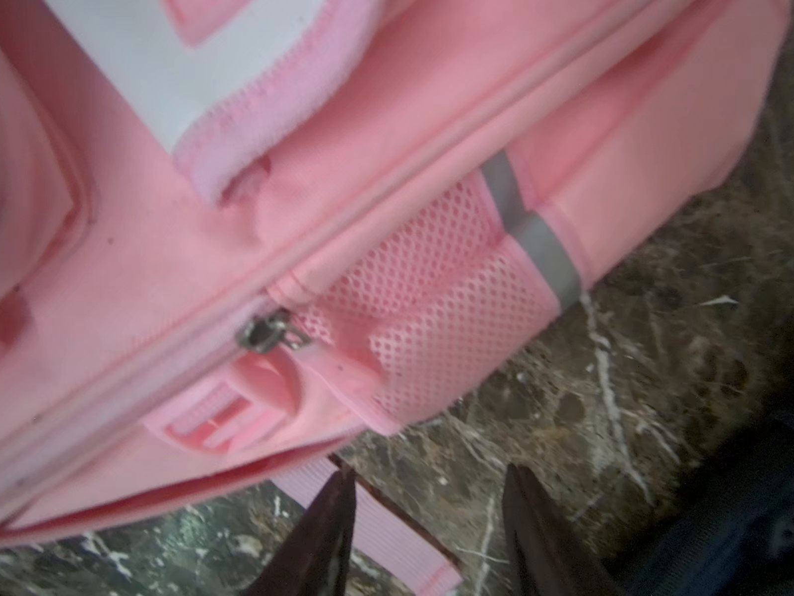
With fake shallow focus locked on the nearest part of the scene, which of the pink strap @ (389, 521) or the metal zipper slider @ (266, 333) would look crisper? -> The metal zipper slider
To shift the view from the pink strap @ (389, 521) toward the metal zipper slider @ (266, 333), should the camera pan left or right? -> Left
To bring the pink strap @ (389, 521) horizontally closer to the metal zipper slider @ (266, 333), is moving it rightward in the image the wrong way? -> Yes
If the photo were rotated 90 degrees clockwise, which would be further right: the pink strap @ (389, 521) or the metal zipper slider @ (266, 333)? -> The metal zipper slider
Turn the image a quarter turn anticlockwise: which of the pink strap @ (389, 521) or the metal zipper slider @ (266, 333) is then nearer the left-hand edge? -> The metal zipper slider
